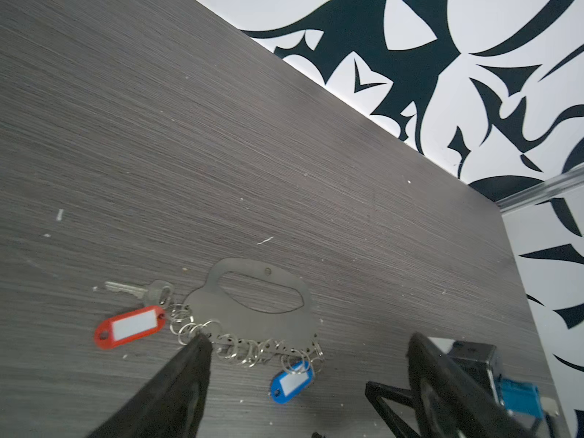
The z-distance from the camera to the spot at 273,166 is 35.3 cm.
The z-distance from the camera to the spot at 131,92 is 29.6 cm.
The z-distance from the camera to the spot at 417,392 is 9.2 cm.
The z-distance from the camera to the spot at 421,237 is 45.6 cm.
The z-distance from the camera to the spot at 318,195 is 37.3 cm.
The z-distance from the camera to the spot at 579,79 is 41.7 cm.
